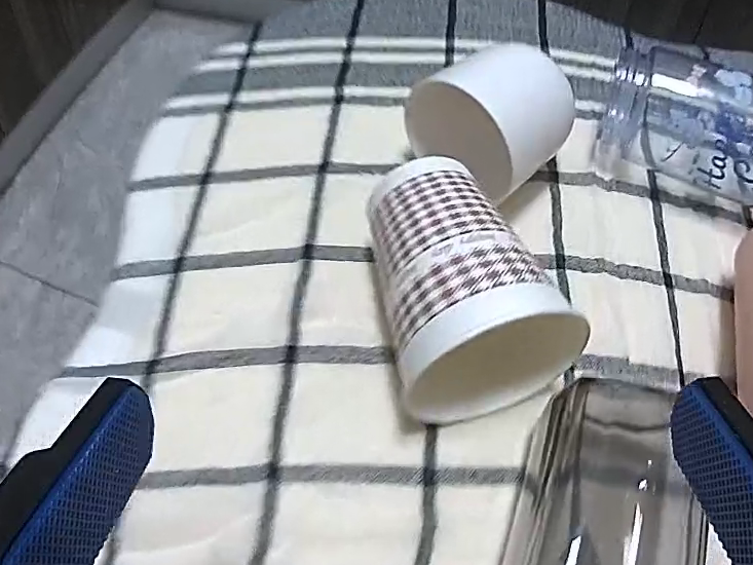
### Imagine wiping the image blank with a sideways stroke beginning at the left border. Does the white cup seen at (496, 112) vanish ahead of the centre point?
[A] no
[B] yes
A

### If you crop this photo from the top edge downward, is the white cup seen at (496, 112) the last of the two to be cut away, compared with the brown houndstooth paper cup seen at (484, 330)?
[A] no
[B] yes
A

